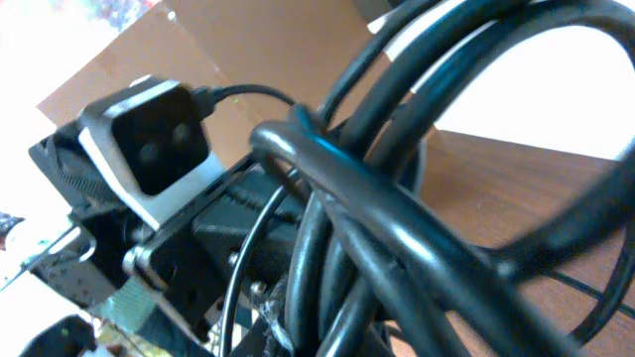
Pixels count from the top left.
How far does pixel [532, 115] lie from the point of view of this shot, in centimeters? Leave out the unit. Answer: 63.7
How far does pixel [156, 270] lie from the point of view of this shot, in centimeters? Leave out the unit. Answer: 14.5
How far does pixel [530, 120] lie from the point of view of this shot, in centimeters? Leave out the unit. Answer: 65.2
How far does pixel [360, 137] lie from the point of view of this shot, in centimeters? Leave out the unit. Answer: 6.8
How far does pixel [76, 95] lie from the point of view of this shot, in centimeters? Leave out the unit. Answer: 83.3
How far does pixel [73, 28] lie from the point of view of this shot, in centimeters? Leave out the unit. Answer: 204.7
